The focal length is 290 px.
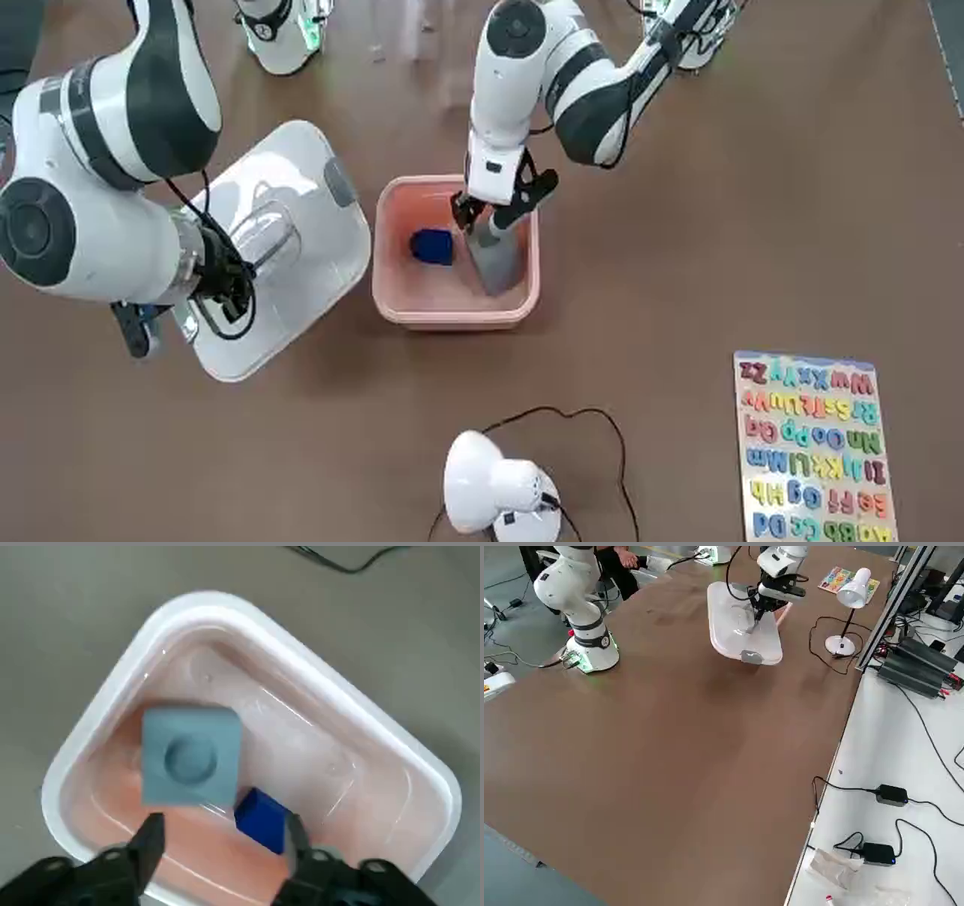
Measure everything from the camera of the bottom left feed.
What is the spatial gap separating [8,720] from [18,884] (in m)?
0.319

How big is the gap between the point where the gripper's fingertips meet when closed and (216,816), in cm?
23.9

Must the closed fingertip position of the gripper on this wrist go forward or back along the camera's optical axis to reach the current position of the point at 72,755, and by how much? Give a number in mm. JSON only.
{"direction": "forward", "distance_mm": 54}

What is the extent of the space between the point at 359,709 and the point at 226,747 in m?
0.139

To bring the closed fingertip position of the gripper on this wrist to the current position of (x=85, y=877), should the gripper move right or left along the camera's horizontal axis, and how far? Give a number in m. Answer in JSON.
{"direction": "left", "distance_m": 0.045}

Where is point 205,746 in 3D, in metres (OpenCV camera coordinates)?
(-0.038, 0.017, 0.311)

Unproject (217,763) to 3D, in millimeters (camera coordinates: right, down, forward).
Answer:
(-25, 36, 314)

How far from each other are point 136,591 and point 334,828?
393 millimetres

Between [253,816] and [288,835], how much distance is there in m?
0.239

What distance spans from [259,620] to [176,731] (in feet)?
0.474

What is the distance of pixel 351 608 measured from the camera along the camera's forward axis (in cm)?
36.3

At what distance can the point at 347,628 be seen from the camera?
0.367 meters

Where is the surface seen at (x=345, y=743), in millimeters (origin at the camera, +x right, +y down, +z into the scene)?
(139, 17, 388)

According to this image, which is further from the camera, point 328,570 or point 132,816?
point 328,570

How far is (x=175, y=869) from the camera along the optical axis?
29.2 centimetres

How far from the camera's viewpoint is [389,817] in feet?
1.131

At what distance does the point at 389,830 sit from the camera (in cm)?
33.8

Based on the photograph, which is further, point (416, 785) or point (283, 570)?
point (283, 570)

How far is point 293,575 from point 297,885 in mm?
354

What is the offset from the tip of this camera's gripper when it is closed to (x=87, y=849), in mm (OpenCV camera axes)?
(-110, 41, 66)

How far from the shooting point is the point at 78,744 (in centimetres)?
20.9

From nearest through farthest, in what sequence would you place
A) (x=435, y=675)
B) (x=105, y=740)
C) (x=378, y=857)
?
(x=105, y=740) → (x=378, y=857) → (x=435, y=675)

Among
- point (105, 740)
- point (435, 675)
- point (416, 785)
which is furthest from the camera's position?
point (435, 675)

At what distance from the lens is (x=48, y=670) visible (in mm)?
328

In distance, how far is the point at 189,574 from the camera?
0.331 meters

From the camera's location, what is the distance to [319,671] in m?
0.227

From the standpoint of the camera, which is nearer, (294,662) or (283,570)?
(294,662)
